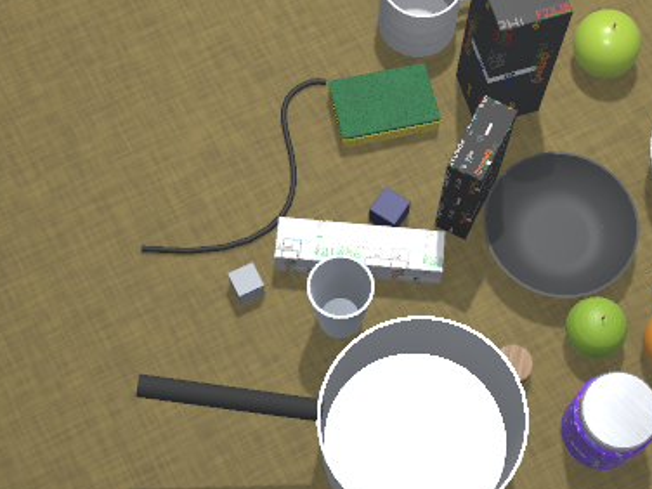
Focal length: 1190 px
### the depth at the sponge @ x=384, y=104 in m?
1.33 meters

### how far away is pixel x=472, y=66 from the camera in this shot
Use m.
1.29 meters

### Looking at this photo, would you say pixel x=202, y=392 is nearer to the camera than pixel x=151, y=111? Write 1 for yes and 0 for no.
1

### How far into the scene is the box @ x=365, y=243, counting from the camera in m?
1.25 meters

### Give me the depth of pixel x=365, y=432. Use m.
1.22 meters

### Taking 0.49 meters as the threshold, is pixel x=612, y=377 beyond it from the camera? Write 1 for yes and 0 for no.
1

